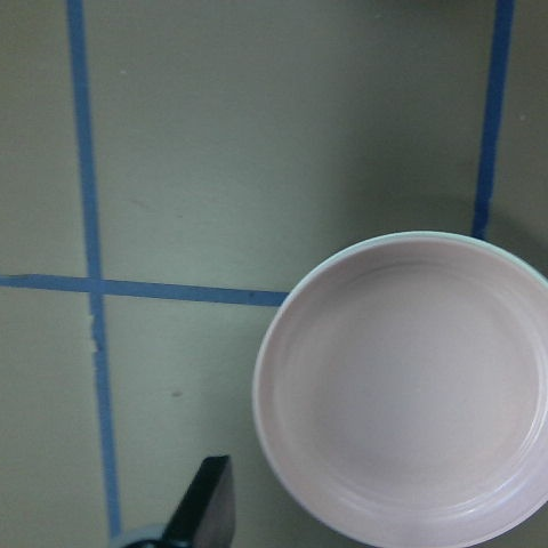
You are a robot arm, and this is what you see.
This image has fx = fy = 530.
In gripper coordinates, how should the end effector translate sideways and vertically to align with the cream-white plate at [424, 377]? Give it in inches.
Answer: 1.3 inches to the right, then 1.1 inches down
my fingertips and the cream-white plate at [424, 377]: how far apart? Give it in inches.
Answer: 7.3 inches
